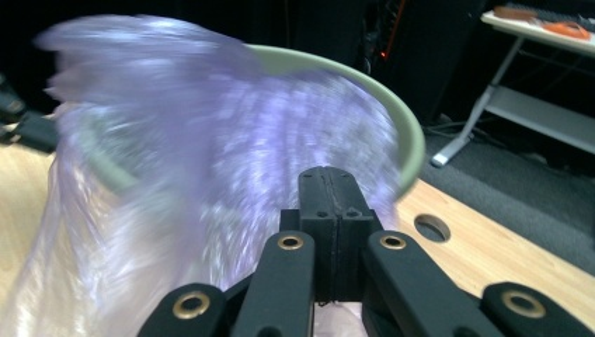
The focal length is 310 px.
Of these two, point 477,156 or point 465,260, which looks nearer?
point 465,260

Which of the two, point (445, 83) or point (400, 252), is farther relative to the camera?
point (445, 83)

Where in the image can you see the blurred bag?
(176,141)

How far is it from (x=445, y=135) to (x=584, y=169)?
752mm

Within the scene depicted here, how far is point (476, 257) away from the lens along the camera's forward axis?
1.256ft

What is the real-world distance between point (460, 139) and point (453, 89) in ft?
1.067

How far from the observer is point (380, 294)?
65 mm

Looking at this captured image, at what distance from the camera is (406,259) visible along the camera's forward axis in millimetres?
63

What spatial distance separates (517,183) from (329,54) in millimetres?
1226

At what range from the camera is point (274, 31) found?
1574 millimetres

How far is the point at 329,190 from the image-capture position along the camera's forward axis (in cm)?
9.4

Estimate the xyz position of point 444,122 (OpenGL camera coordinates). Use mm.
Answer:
(935, 290, -1931)

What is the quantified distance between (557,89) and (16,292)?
2.141 metres

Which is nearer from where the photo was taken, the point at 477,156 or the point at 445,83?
the point at 445,83

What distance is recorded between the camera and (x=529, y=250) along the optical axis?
405mm

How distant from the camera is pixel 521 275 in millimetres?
371

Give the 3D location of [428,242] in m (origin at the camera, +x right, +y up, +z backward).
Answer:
(0.170, -0.095, -0.391)

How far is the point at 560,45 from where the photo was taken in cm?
111.2
